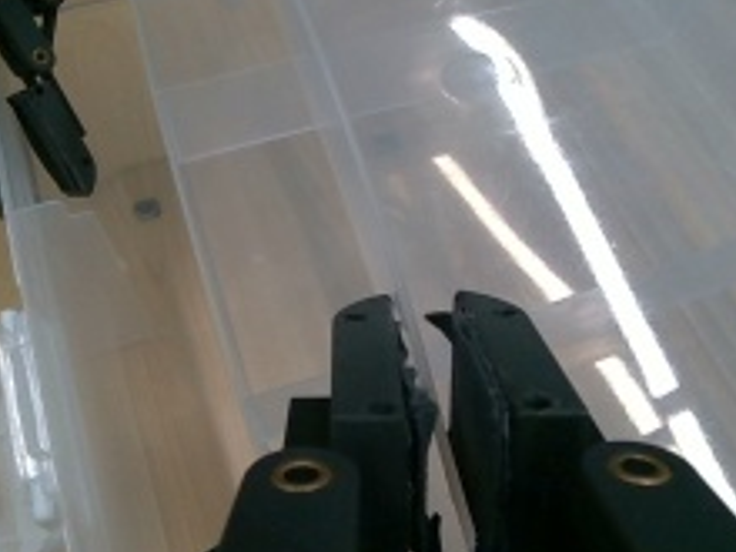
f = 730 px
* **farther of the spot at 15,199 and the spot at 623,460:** The spot at 15,199
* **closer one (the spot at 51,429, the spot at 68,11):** The spot at 51,429
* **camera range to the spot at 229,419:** 29.2 centimeters
